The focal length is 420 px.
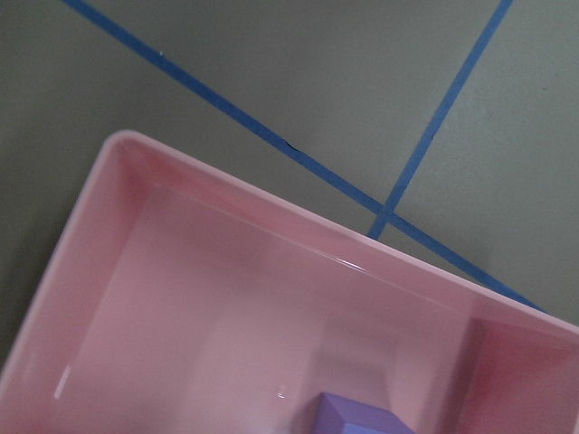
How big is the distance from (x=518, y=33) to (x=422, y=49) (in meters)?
0.10

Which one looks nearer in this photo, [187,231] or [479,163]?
[187,231]

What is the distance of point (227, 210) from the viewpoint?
1.068ft

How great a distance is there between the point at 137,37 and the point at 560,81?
0.38 meters

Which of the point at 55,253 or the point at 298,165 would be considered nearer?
the point at 55,253

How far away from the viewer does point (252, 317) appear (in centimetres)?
33.3

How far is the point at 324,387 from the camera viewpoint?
13.27 inches

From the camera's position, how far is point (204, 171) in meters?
0.24

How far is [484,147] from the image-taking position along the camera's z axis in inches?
14.81

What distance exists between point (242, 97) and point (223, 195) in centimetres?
11.0

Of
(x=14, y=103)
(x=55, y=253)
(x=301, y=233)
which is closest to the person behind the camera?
(x=55, y=253)

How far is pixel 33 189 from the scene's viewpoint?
319 millimetres

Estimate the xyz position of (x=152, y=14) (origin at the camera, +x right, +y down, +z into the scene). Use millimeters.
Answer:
(-112, -168, 343)

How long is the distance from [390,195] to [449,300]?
3.84 inches

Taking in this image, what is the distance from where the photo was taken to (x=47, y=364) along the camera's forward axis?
0.27 meters

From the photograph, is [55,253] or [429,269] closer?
[55,253]

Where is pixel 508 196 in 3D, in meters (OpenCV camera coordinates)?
(0.196, -0.020, 0.376)

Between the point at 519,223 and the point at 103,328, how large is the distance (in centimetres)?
36.0

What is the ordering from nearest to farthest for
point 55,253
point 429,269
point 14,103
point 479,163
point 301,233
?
point 55,253
point 429,269
point 301,233
point 14,103
point 479,163

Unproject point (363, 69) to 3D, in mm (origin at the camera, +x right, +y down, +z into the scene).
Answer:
(64, -130, 365)

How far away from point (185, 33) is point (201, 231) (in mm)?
164

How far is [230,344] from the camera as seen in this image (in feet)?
1.08

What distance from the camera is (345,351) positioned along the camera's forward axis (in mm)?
342
